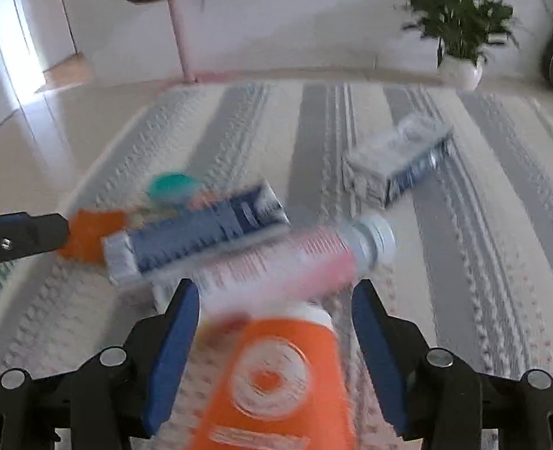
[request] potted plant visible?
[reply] yes
